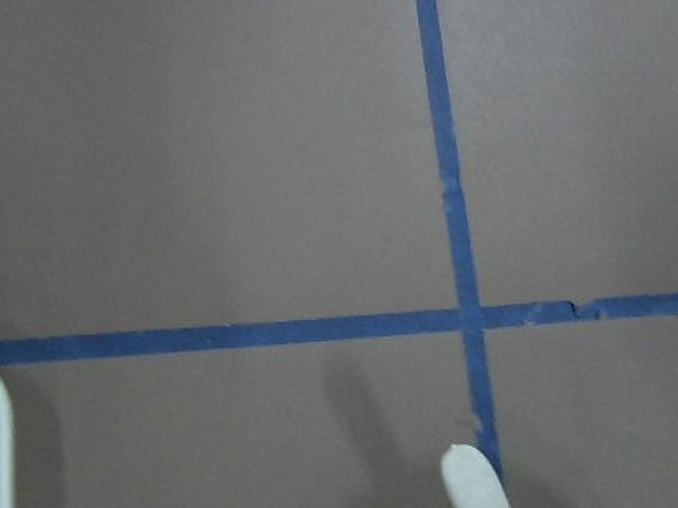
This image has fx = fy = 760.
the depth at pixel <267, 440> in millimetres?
315 millimeters
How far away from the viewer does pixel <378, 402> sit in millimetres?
322 millimeters
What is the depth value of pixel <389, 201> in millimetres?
340 millimeters
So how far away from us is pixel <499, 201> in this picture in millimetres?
345 millimeters
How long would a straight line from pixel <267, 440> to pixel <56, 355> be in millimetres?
92 millimeters
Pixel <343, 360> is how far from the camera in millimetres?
324 millimeters
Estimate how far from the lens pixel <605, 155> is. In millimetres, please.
355 millimeters
